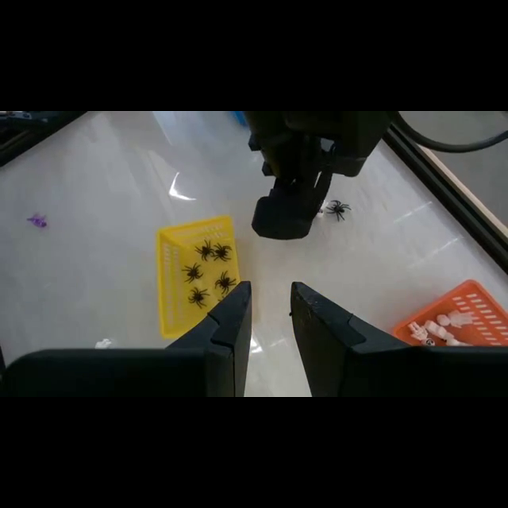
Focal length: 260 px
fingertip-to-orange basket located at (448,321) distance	32cm
